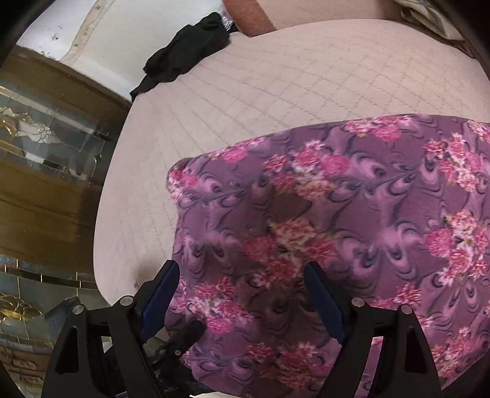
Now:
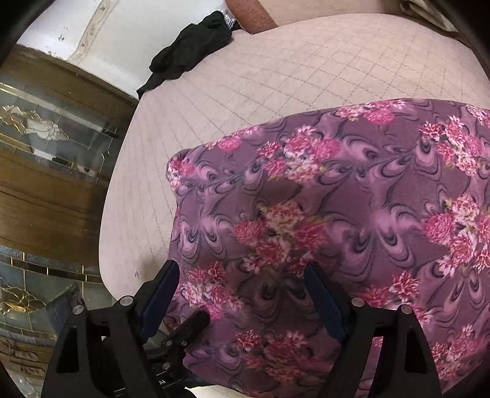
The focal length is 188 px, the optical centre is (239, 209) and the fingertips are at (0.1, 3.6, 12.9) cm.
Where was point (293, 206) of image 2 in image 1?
[304, 223]
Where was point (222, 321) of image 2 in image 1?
[232, 335]
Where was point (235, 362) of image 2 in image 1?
[247, 373]
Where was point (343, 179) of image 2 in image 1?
[352, 196]
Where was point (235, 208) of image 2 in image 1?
[242, 223]
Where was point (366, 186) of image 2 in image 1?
[374, 204]
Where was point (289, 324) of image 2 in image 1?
[300, 336]
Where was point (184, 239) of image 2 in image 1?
[189, 253]
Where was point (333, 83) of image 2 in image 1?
[337, 92]
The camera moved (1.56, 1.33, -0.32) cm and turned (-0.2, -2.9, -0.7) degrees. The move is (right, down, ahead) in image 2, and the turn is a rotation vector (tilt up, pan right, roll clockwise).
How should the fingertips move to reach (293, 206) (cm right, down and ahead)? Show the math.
Match in image 1: (304, 223)
Lens distortion: small
Without the rotation = (304, 223) rotated by (0.2, 2.9, 0.7) degrees = (315, 223)
Shift in x = 315 - 293 = 22 px
Pixels from centre = 315 - 239 = 76 px
Depth = (focal length * move right - pixels from centre * move ahead) / shift = (188 * 1.56 - 76 * (-0.32)) / 22 = (293.28 - (-24.32)) / 22 = 317.6 / 22 = 14.4 cm
Right of the camera = (x - centre x) * depth / focal length = (293 - 239) * 14.4 / 188 = 4.1 cm
Down from the camera = (y - centre y) * depth / focal length = (206 - 209) * 14.4 / 188 = -0.2 cm
From the fingertips = (right, down, depth) - fingertips = (4.1, -0.2, 14.4) - (0.1, 3.6, 12.9) = (4.0, -3.8, 1.5) cm
Between the fingers? no
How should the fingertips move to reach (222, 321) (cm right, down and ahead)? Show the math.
Match in image 1: (232, 335)
Lens distortion: significant, but it mostly cancels in the depth
Without the rotation = (232, 335) rotated by (0.2, 2.9, 0.7) degrees = (240, 334)
Shift in x = 240 - 222 = 18 px
Pixels from centre = 240 - 239 = 1 px
Depth = (focal length * move right - pixels from centre * move ahead) / shift = (188 * 1.56 - 1 * (-0.32)) / 18 = (293.28 - (-0.32)) / 18 = 293.6 / 18 = 16.3 cm
Right of the camera ≈ -1.7 cm
Down from the camera ≈ 11.2 cm
From the fingertips = (right, down, depth) - fingertips = (-1.7, 11.2, 16.3) - (0.1, 3.6, 12.9) = (-1.8, 7.6, 3.4) cm
Between the fingers? no
